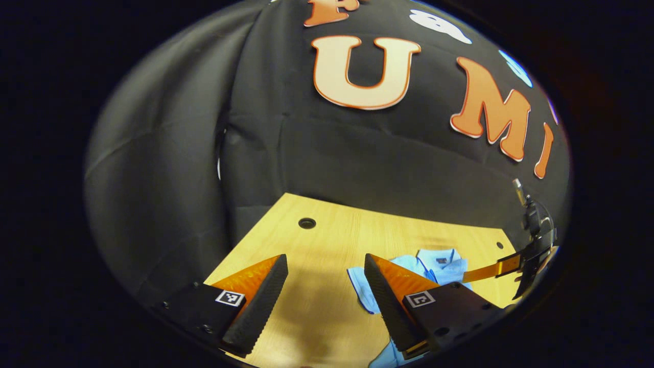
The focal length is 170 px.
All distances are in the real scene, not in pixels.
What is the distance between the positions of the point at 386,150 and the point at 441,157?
172 mm

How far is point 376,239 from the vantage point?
1.466 ft

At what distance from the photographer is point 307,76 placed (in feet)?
1.296

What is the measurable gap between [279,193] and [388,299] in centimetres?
58.4

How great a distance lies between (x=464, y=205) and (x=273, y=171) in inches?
28.19

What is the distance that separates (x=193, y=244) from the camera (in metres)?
0.369

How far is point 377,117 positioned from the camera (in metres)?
0.404

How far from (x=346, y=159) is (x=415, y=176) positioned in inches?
8.93

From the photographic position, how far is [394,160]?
0.451m

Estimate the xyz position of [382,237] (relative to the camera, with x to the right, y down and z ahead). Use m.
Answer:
(0.169, 0.172, 0.456)

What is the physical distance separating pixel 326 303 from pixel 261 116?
60.3 cm

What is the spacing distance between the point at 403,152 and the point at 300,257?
43.4cm

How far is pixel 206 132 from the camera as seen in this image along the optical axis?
33.1 cm

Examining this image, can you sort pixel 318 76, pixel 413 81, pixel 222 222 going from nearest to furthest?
pixel 413 81, pixel 318 76, pixel 222 222

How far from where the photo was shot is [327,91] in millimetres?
404

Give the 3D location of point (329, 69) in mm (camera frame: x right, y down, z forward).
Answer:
(6, -401, 367)

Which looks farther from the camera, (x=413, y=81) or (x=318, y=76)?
(x=318, y=76)

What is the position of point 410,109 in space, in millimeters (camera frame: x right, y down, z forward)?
(225, -242, 354)

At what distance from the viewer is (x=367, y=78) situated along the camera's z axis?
0.352 m

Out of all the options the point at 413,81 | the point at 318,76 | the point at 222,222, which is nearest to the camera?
the point at 413,81

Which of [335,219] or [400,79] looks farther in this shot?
[335,219]

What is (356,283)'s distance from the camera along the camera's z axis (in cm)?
31.0

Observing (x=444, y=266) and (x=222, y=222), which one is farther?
(x=222, y=222)
